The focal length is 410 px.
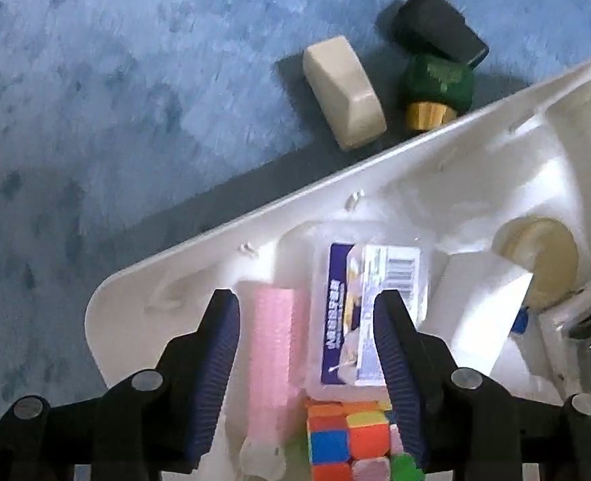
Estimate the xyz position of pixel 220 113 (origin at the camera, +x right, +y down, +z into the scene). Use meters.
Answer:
(-0.044, -0.073, 0.229)

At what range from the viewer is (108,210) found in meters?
0.226

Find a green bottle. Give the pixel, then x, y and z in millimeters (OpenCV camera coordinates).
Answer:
[436,88], at (74, -78, 195)

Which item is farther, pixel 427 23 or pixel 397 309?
pixel 427 23

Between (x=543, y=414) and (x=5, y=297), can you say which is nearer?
(x=543, y=414)

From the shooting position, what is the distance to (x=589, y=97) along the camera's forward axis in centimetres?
20.0

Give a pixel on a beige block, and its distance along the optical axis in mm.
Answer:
(345,91), 187 mm

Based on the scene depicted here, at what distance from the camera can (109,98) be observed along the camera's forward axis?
0.229m

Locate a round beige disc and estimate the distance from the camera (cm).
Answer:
(543, 259), 20.8 cm

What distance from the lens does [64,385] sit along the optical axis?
0.220 m

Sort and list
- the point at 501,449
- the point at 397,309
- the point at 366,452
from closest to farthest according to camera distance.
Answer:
the point at 501,449, the point at 397,309, the point at 366,452

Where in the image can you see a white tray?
(436, 152)

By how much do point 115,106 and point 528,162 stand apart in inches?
10.30

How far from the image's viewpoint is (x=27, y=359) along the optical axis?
0.723ft

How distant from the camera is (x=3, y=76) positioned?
9.05 inches

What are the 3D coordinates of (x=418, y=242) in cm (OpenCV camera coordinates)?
(6.9, 0.2, 22.4)

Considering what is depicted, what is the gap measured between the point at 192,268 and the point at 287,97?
113 mm

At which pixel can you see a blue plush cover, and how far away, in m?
(101,85), 0.230 m

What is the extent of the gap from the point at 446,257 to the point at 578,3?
0.810ft

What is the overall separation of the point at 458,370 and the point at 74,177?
0.769 feet

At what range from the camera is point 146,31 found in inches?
9.11

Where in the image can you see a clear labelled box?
[356, 285]

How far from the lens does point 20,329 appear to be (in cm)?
22.1
